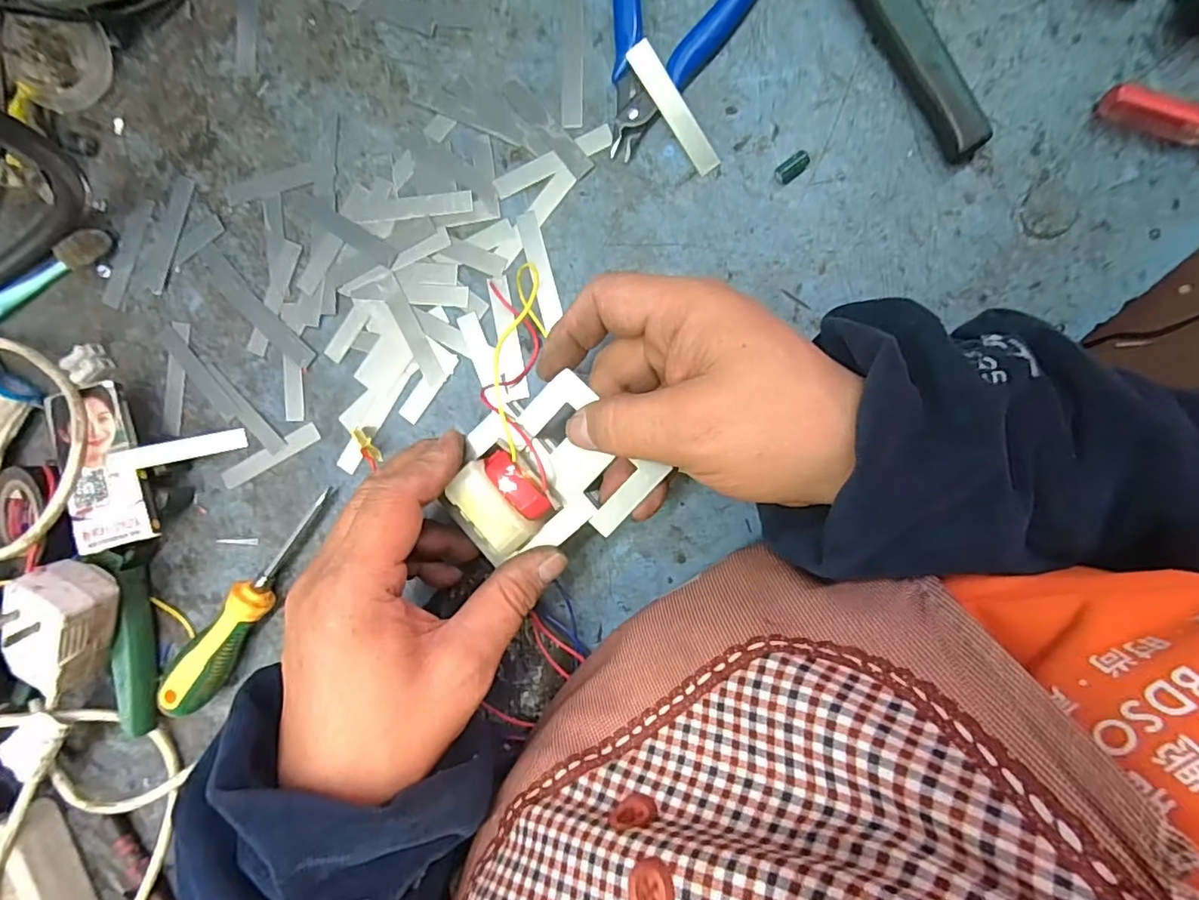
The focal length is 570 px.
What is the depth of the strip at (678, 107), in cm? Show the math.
Opposite edges: (635, 45), (711, 171)
Real size: about 7.2 cm
Size in the image = sqrt((711 - 635)^2 + (171 - 45)^2) = 147 px
Distance from the camera = focal length * real size / size in the image = 570 * 7.2 / 147 = 27.9 cm
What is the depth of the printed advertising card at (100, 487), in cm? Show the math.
Opposite edges: (82, 387), (123, 545)
Real size: about 8.8 cm
Size in the image = sqrt((123 - 82)^2 + (545 - 387)^2) = 163 px
Distance from the camera = focal length * real size / size in the image = 570 * 8.8 / 163 = 30.8 cm
